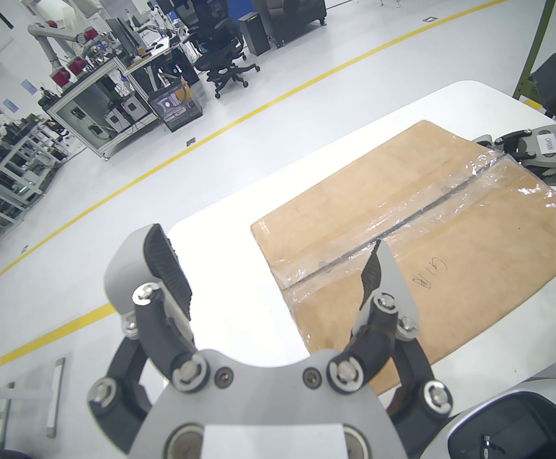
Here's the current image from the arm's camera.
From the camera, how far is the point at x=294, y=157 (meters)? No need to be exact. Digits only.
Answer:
1.53
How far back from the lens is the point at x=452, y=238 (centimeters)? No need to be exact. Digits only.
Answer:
21
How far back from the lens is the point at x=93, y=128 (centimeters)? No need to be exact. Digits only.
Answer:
268
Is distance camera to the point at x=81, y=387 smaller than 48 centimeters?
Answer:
Nope
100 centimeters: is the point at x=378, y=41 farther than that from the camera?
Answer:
Yep
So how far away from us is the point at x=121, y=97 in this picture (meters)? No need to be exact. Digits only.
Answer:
2.75
